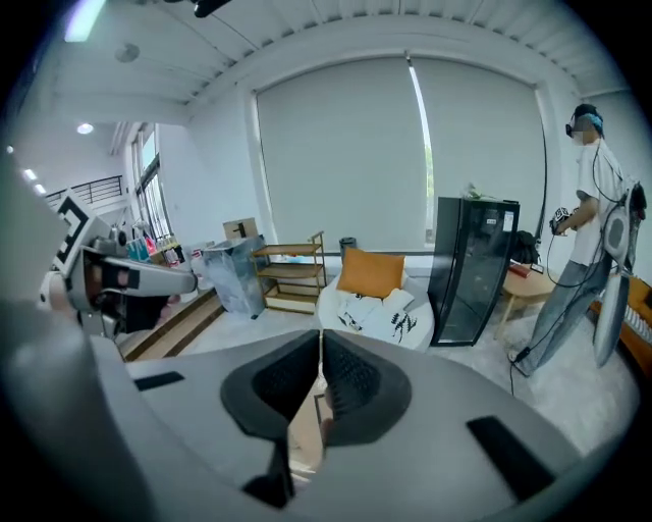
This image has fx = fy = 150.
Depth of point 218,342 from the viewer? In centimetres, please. 122.1 cm
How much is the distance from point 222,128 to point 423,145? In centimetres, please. 221.0 cm
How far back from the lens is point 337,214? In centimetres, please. 159.9 cm
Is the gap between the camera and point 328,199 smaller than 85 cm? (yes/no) No
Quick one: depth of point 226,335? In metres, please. 1.300 m
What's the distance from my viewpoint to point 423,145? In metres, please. 1.093 m
